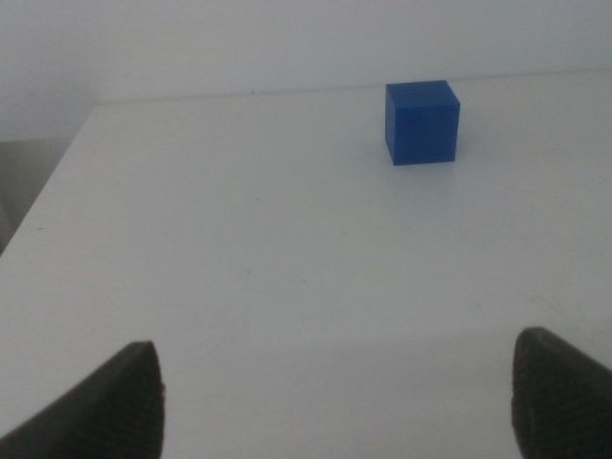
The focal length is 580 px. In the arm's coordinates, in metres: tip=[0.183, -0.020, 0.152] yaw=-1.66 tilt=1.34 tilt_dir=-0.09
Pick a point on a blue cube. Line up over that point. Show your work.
Blue cube: pixel (422, 124)
Going straight down, the gripper lands: below the image
Error right in the image: about 0.074 m
Error up in the image: about 0.330 m
Image right, in the arm's axes = (cos(yaw), sin(yaw)) = (cos(-1.66), sin(-1.66)) = (-0.089, -0.996)
Image up, in the arm's axes = (-sin(yaw), cos(yaw)) = (0.996, -0.089)
Move = error right * image right + error up * image up = 0.074 * (-0.089, -0.996) + 0.330 * (0.996, -0.089) = (0.322, -0.103) m
New position = tip + move = (0.183, -0.020) + (0.322, -0.103) = (0.505, -0.123) m
Distance to move = sqrt(0.322^2 + (-0.103)^2) = 0.338 m
Lined up before the move (within 0.02 m)? 0.338 >= 0.02, so no
